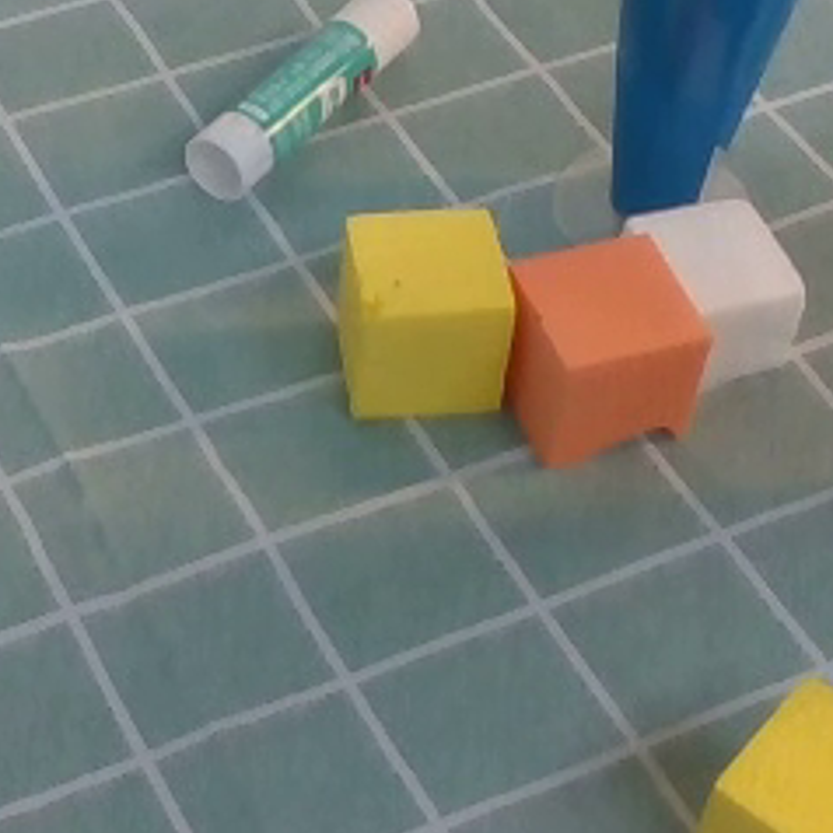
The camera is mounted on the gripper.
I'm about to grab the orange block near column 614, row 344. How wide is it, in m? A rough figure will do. Something like 0.05 m.
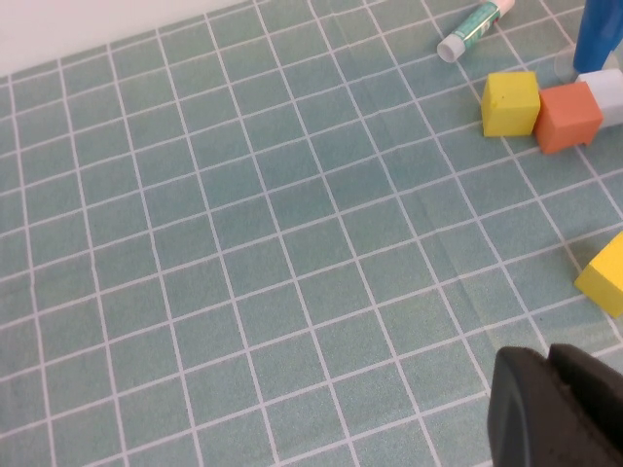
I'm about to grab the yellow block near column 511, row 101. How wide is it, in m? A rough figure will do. Something like 0.05 m.
